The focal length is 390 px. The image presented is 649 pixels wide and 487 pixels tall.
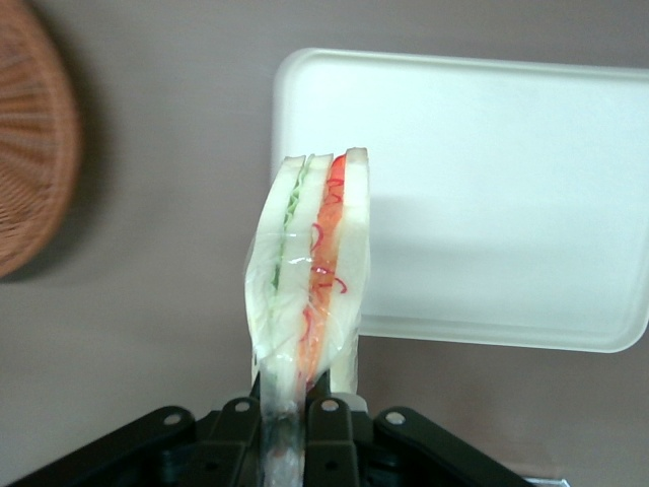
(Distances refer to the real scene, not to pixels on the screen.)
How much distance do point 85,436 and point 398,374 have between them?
0.367 meters

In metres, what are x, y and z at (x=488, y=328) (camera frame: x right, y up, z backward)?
(0.167, -0.082, -0.406)

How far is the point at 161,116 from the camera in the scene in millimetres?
369

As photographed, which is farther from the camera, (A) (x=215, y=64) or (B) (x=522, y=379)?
(B) (x=522, y=379)

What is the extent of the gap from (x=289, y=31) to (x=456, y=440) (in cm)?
35.5

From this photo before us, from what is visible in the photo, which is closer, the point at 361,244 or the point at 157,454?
the point at 157,454

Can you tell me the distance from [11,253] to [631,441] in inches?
25.97

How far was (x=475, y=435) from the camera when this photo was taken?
0.437m

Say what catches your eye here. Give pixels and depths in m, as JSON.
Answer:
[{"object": "round reddish-brown woven wicker basket", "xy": [31, 151], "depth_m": 0.367}]

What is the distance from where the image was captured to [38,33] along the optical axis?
0.305 m

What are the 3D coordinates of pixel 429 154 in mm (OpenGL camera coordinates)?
(96, 88, -368)

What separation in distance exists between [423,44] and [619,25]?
167mm

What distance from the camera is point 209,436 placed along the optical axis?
10.0 centimetres

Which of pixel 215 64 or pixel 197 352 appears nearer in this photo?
pixel 215 64

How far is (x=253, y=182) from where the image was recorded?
381mm

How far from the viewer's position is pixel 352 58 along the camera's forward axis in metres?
0.351

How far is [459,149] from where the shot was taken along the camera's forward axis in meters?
0.366

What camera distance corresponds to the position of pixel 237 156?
1.232ft
